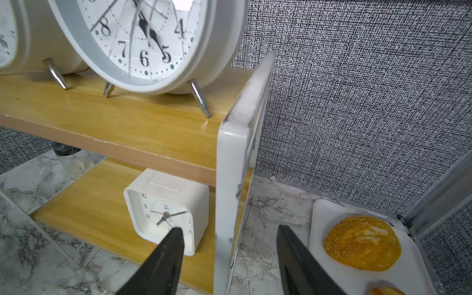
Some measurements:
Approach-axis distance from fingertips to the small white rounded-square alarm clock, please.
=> Around 6.1 cm.
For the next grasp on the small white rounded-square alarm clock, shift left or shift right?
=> Left.
